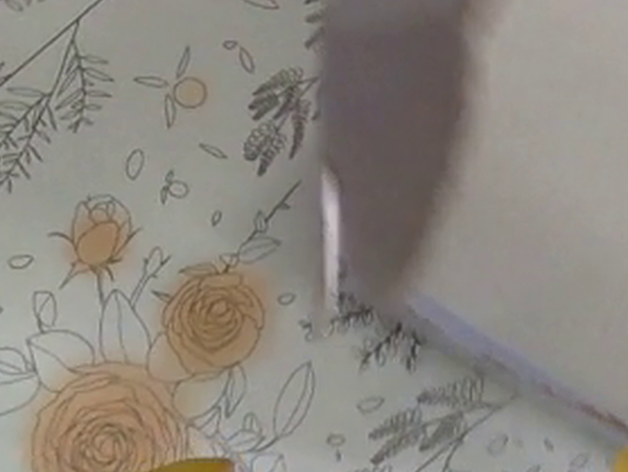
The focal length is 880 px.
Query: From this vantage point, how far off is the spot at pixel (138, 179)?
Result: The spot at pixel (138, 179) lies at roughly 25.2 centimeters from the camera.
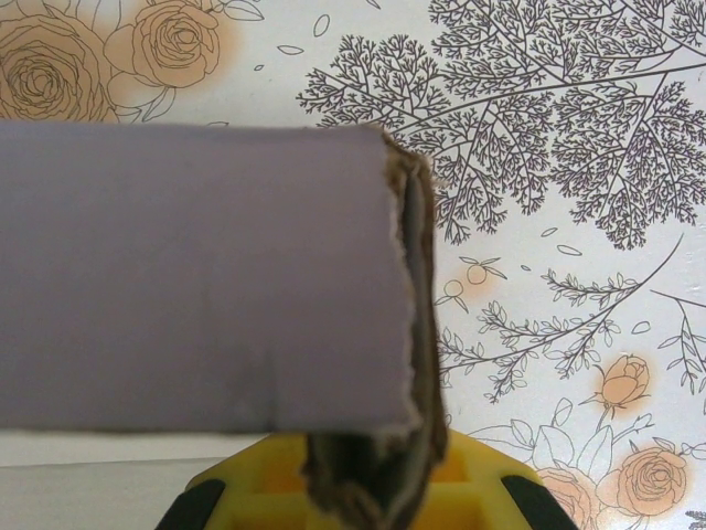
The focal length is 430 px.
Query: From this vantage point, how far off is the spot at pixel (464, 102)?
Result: The spot at pixel (464, 102) lies at roughly 13.9 centimeters from the camera.
